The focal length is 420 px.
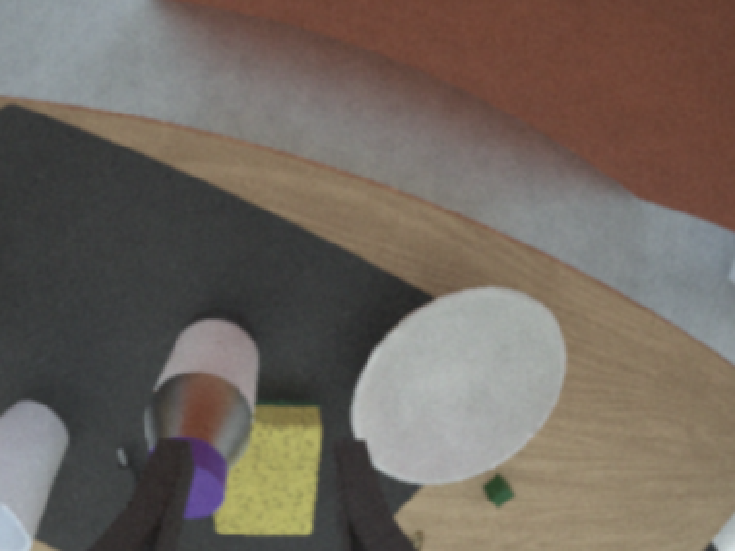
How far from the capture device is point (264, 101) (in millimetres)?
859

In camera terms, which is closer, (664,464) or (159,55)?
(664,464)

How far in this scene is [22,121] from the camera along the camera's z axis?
155 mm

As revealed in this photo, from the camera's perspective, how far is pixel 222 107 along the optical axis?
2.765 feet

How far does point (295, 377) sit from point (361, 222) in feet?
0.32

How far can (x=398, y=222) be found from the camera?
21.6 centimetres

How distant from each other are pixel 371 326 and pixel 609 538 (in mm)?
462

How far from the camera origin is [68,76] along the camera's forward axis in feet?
2.39

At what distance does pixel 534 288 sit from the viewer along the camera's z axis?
0.25 metres

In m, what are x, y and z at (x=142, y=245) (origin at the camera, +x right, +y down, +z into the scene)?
(-0.115, -0.018, 0.192)

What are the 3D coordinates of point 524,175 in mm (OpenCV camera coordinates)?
(420, -264, 1036)

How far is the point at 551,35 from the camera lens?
46.8 cm

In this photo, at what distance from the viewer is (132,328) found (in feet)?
0.67

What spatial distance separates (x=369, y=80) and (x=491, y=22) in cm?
42.8

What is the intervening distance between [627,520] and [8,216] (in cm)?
66.6
